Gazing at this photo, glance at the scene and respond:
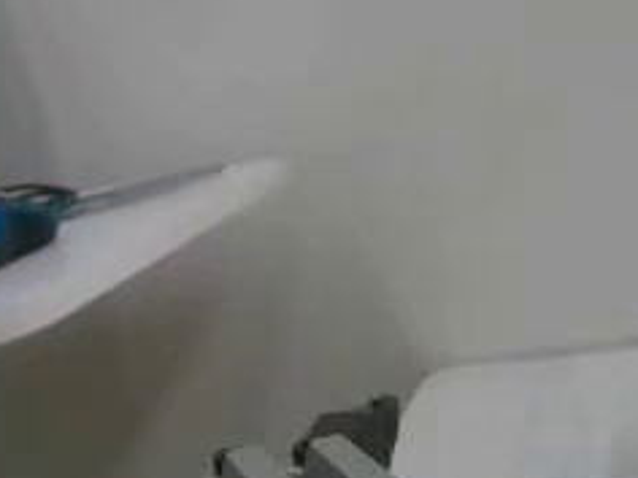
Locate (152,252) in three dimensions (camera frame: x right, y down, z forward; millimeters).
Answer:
(-84, 7, 507)

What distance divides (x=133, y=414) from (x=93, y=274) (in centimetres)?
48.7

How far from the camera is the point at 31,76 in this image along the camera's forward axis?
848 millimetres

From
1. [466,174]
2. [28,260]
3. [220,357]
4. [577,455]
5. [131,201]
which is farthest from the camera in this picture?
[220,357]

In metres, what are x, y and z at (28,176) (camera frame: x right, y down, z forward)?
(-0.252, -0.057, 0.877)

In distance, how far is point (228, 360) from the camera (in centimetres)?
86.0

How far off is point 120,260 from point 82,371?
47.2cm

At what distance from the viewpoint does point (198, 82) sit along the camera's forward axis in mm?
790

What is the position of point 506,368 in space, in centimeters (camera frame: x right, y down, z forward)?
(15.6, 10.9, 73.2)

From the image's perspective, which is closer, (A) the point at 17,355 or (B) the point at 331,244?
(B) the point at 331,244

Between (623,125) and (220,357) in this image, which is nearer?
(623,125)

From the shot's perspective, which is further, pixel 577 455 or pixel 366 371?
pixel 366 371

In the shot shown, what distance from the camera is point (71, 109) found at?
2.766ft

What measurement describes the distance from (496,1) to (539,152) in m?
0.12

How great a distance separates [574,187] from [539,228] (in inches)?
1.79

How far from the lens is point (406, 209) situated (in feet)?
2.47

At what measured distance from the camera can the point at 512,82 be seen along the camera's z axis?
688 millimetres

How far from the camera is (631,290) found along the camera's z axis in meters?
0.70

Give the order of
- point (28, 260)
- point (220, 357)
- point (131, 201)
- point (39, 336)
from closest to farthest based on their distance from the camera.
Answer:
1. point (28, 260)
2. point (131, 201)
3. point (220, 357)
4. point (39, 336)

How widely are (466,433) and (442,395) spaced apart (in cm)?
7.5

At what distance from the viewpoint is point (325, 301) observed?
806mm

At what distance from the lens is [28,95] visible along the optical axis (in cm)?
85.5

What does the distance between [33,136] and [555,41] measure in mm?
474
